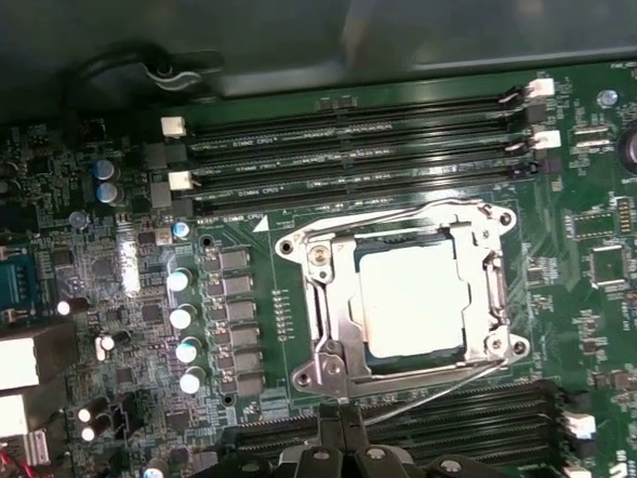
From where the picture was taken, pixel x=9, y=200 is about 0.156 m away.
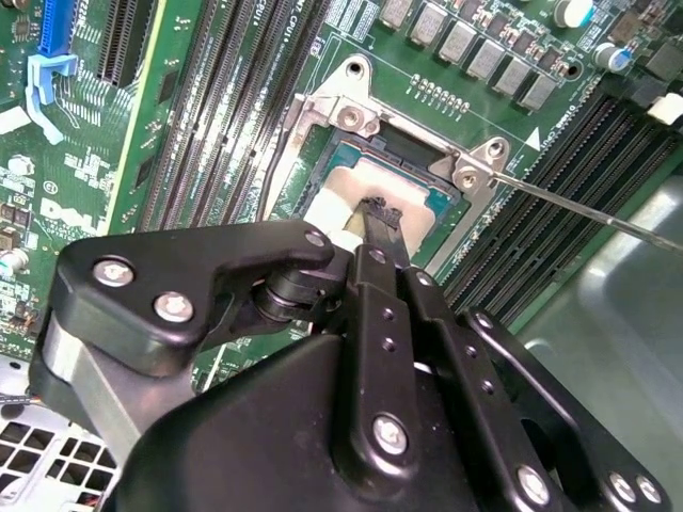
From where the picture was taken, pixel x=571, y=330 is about 0.169 m away.
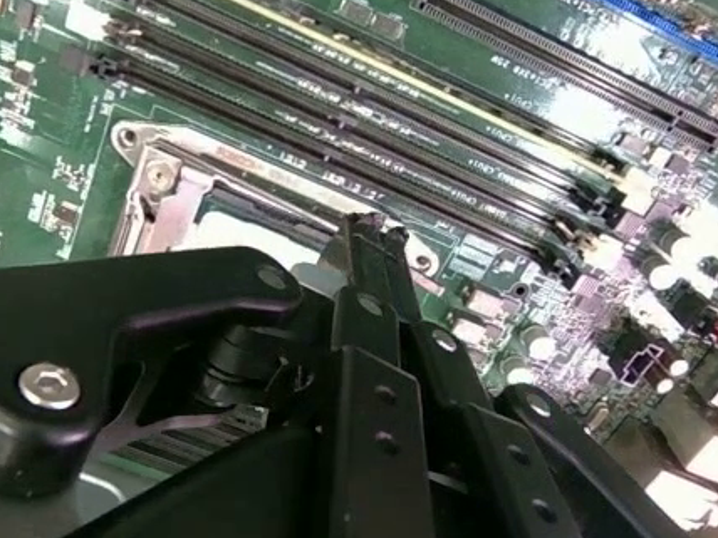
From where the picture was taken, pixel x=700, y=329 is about 0.199 m away.
